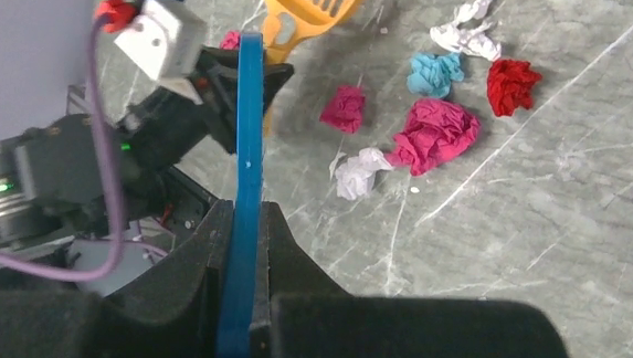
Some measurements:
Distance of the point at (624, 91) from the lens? Looks like 33.1cm.
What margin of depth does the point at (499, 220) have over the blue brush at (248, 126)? Estimated 24.5cm.
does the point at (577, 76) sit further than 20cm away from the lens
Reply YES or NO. YES
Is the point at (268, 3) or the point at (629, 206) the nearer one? The point at (629, 206) is the nearer one.
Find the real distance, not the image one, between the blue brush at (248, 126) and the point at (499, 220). Best guess: 29.9cm.
